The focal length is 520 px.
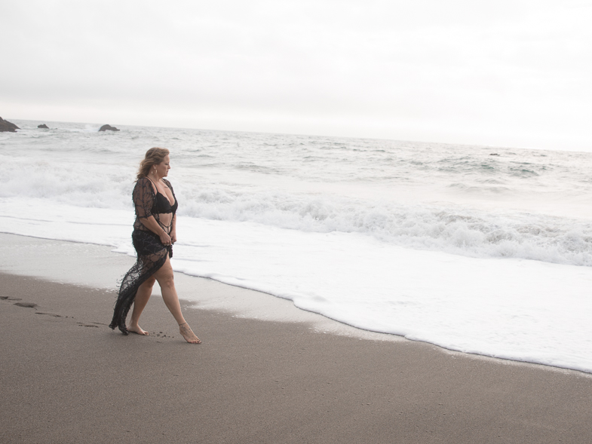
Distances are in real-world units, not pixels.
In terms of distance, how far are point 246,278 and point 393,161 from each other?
77.8ft

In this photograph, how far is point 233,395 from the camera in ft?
12.3

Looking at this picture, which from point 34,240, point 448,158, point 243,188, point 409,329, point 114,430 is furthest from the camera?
point 448,158

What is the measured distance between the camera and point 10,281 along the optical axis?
22.5ft

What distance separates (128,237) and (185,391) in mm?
7219

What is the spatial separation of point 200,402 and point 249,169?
74.3 ft

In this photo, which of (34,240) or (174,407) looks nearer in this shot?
(174,407)

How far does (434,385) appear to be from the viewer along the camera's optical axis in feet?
13.2

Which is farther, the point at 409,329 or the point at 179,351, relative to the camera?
the point at 409,329

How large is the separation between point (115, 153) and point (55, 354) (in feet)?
95.8

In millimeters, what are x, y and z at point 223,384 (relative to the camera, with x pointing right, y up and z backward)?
(-515, -1183, -3929)

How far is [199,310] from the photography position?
6.03m

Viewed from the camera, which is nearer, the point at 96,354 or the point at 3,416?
the point at 3,416

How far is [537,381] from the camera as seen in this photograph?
13.8ft

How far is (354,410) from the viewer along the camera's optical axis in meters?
3.57

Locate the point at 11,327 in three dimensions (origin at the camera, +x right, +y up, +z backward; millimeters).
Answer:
(-2547, -946, -5021)

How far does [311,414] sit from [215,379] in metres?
0.89

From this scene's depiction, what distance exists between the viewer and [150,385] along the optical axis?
3860mm

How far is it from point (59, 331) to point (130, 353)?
2.96 ft

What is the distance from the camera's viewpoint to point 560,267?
366 inches

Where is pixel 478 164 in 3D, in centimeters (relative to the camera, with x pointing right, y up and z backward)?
(1007, 315, -2799)

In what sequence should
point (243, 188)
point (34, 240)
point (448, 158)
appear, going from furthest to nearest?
point (448, 158) → point (243, 188) → point (34, 240)

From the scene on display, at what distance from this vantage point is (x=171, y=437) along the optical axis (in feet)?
10.3
